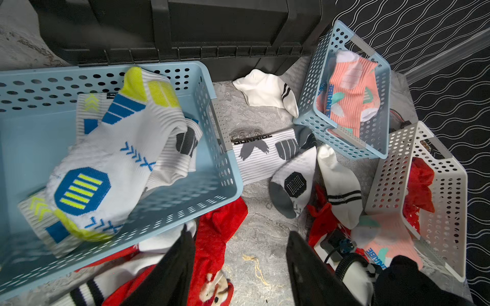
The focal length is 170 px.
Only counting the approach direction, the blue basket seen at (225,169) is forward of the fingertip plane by 15.9 centimetres.
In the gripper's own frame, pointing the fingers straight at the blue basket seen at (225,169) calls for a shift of 2.5 centimetres to the left and 6.4 centimetres down.
